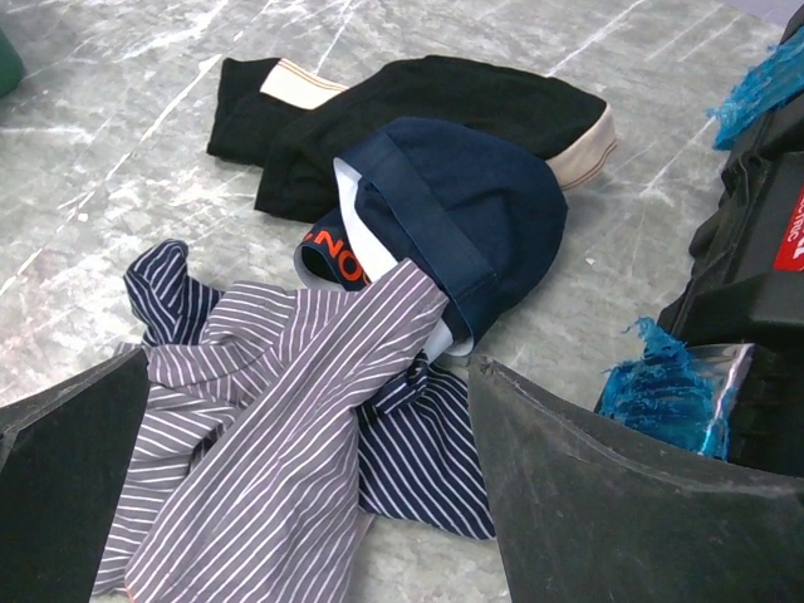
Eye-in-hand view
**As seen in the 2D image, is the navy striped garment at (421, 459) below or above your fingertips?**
The navy striped garment at (421, 459) appears below the fingertips in the 2D image.

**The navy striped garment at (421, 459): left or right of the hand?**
Relative to my fingers, the navy striped garment at (421, 459) is on my right.

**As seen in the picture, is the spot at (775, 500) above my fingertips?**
No.

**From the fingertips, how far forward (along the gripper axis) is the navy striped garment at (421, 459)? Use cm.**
The along-axis distance from the fingertips to the navy striped garment at (421, 459) works out to 4.8 centimeters.

